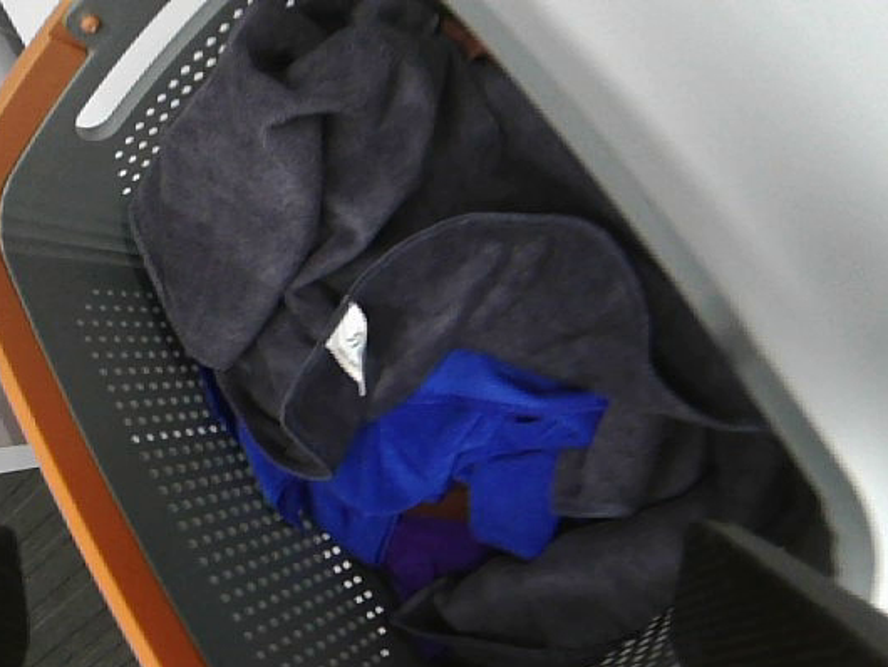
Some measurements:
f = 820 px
[request] how far the towel at pixel column 488, row 285 from gripper fingers
[reply] Close to 29.0 cm.
[request] What's the left-right separation from the fingertips to the bright blue cloth at pixel column 471, row 443?
[reply] 6.3 cm right.
[request] For this frame, decide whether the end effector is aligned with the small white label at pixel column 347, row 351 to within 3 cm.
[reply] Nope
